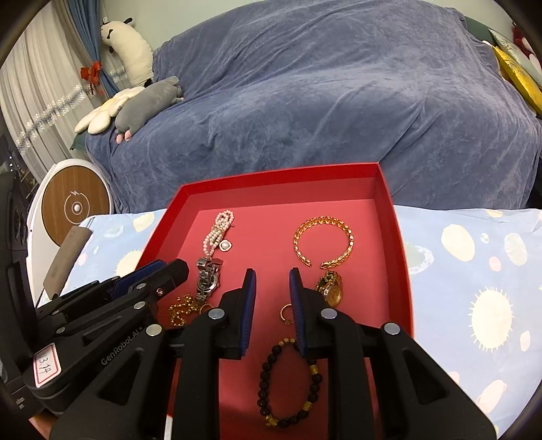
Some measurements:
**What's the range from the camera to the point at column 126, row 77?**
Approximately 1.111 metres

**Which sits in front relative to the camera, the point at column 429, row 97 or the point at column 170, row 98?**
The point at column 429, row 97

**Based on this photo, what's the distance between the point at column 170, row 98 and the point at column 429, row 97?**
Approximately 1.186 metres

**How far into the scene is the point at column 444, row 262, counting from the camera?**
Approximately 0.145 metres

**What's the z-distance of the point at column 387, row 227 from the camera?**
Approximately 0.158 metres

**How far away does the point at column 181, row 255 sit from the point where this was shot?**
Approximately 0.239 metres

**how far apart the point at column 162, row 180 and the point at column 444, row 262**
Approximately 0.952 metres

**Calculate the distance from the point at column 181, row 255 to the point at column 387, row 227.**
Approximately 0.228 metres

